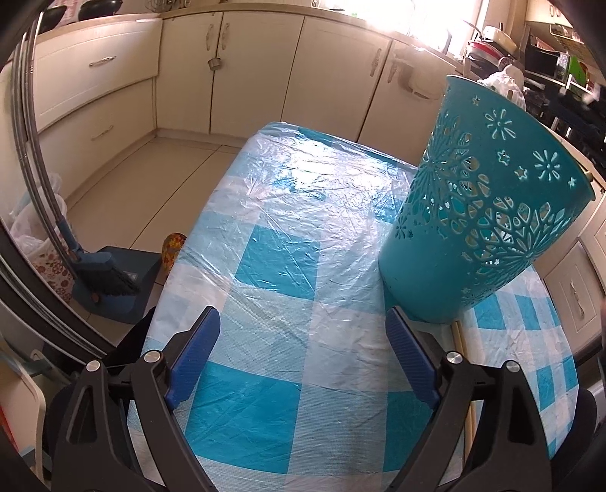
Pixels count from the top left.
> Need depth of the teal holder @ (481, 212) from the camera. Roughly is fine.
around 91mm
